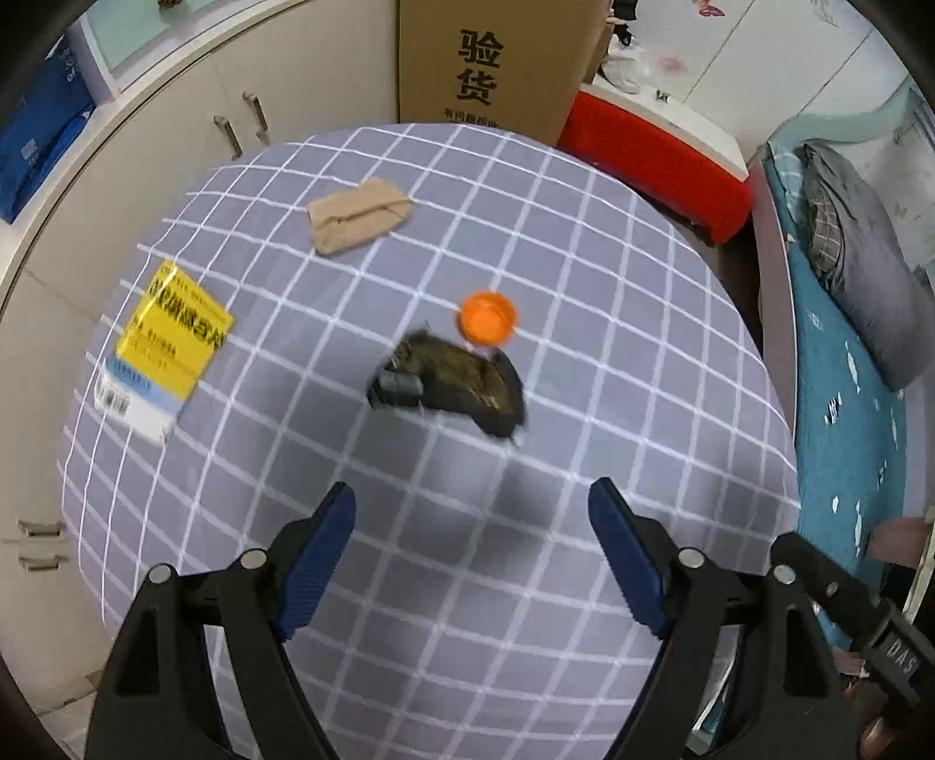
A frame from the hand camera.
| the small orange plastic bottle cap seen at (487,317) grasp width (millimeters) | 33 |
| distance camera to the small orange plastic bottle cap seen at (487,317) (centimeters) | 18.9 |
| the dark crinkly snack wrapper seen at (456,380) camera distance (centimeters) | 17.7 |
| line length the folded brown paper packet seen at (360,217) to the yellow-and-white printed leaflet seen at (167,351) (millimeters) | 138 |
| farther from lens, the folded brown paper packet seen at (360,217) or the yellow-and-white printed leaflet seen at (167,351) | folded brown paper packet |
